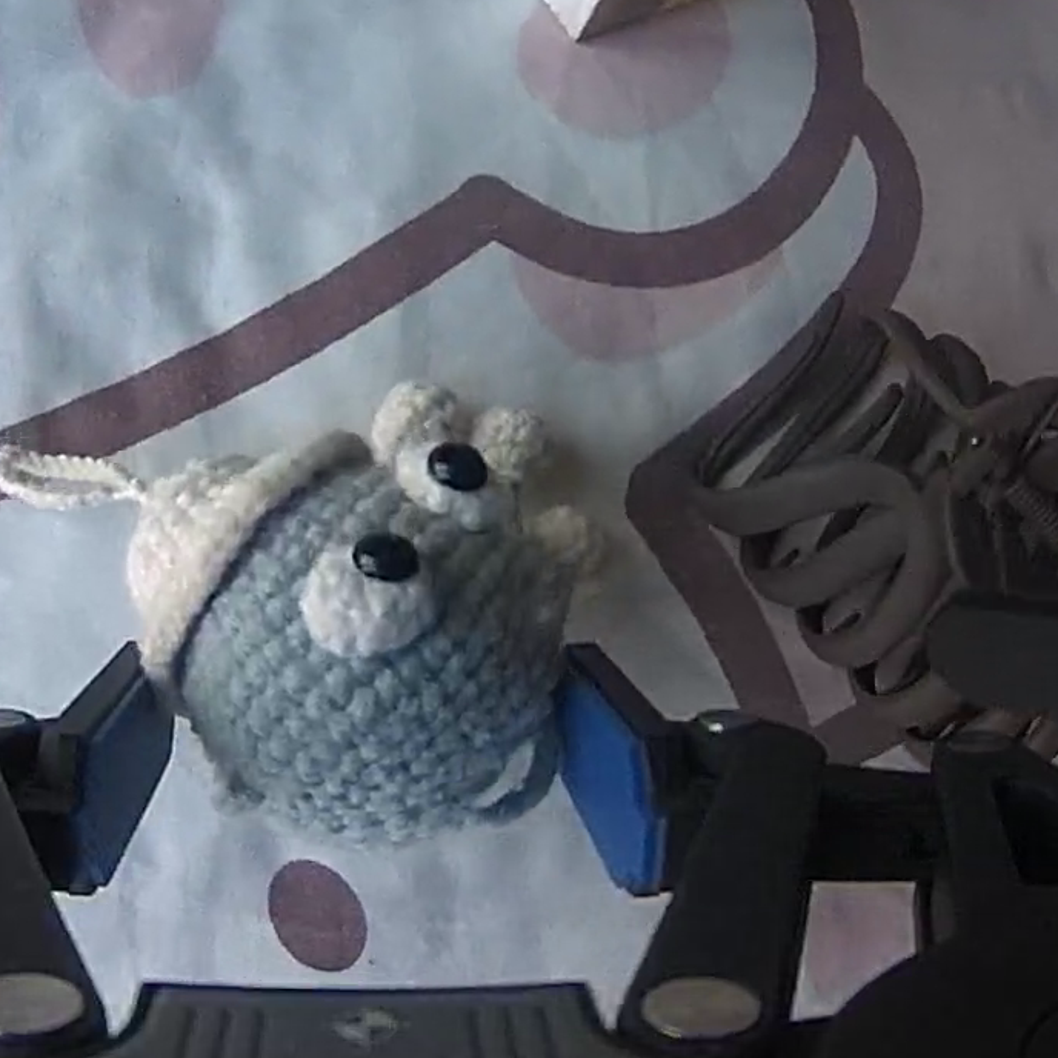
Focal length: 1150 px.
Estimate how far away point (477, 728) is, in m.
0.133
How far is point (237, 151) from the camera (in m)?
0.205
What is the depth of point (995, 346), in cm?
21.7
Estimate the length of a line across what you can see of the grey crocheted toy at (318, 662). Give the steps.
Actual size ~ 5.0 cm
Edge pixels: (285, 452), (346, 838)
Size in pixels = sqrt((346 - 285)**2 + (838 - 452)**2) = 391 px
